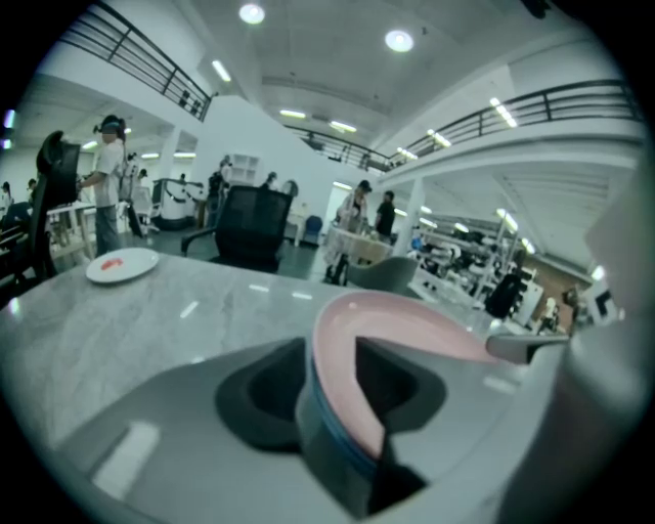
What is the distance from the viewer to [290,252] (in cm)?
301.8

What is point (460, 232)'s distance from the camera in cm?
200.5

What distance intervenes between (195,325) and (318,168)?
157.79 inches

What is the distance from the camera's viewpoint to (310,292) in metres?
0.291

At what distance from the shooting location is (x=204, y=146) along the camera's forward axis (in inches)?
98.99

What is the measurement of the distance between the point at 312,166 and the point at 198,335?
13.102ft

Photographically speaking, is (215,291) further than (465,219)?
No

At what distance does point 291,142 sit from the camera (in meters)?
3.018

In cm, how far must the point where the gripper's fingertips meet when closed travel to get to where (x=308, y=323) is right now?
10.9

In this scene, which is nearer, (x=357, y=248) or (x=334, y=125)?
(x=357, y=248)

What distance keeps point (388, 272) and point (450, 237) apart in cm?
212.4

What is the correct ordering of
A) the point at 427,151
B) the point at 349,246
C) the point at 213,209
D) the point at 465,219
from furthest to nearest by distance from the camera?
the point at 427,151 > the point at 213,209 > the point at 465,219 > the point at 349,246

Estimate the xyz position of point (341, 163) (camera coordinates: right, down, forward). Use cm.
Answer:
(41.5, -325.7, 454.8)

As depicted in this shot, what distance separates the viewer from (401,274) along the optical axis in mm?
860

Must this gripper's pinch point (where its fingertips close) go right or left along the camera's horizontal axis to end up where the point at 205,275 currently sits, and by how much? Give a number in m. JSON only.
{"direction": "left", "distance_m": 0.232}

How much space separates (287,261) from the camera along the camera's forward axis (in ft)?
8.299

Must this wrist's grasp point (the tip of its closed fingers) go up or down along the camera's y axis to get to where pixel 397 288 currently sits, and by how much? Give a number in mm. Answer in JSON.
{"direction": "down", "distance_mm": 113}

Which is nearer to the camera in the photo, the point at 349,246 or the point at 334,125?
the point at 349,246

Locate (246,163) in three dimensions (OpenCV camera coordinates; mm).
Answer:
(-1867, -2242, 2889)

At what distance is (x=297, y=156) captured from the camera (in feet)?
10.367

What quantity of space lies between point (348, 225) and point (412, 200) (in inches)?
81.90

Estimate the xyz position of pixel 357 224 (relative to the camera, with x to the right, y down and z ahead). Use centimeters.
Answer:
(39.2, -50.8, 203.2)

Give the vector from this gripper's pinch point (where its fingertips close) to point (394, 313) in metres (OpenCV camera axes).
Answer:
(0.100, 0.032, 0.125)

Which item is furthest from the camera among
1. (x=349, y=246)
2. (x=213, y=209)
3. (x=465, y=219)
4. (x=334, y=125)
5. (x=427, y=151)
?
(x=334, y=125)

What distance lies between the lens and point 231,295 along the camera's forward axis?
8.47 inches

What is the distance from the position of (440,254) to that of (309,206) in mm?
2977

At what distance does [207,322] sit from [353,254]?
152.8 cm
